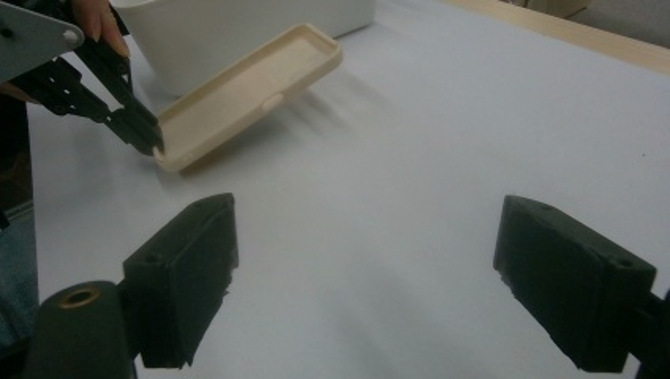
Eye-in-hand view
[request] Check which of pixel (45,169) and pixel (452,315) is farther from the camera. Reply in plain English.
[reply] Pixel (45,169).
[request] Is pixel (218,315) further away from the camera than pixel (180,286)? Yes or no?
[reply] yes
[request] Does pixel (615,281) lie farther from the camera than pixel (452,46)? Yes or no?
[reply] no
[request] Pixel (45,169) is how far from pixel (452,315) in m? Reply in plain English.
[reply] Close to 0.345m.
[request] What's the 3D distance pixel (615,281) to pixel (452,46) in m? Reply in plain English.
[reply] Straight line: 0.359m.
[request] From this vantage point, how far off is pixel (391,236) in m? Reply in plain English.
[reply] Close to 0.217m.
